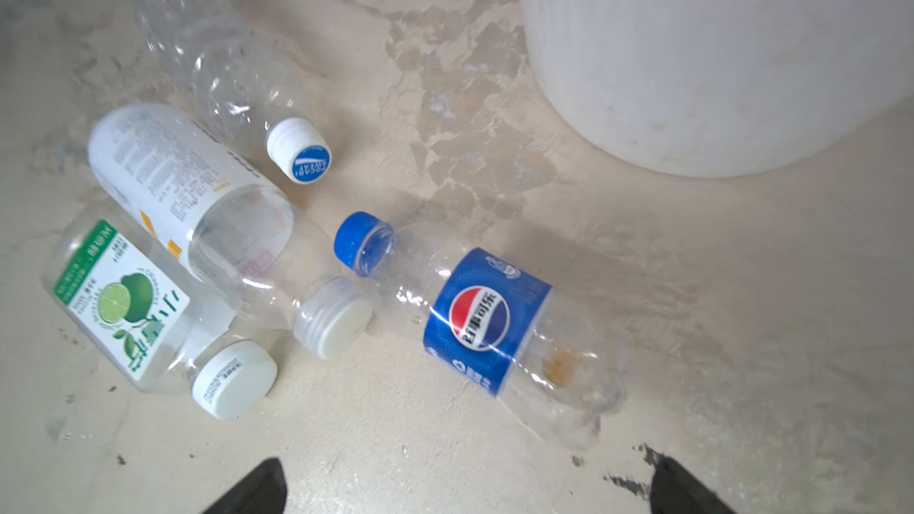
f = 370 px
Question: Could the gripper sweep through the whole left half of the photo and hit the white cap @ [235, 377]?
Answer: yes

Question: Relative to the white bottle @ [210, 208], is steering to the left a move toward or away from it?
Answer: toward

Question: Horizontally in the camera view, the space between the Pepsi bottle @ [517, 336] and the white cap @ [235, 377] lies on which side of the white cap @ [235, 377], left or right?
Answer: right

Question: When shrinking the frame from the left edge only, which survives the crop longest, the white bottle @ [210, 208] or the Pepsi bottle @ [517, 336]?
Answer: the Pepsi bottle

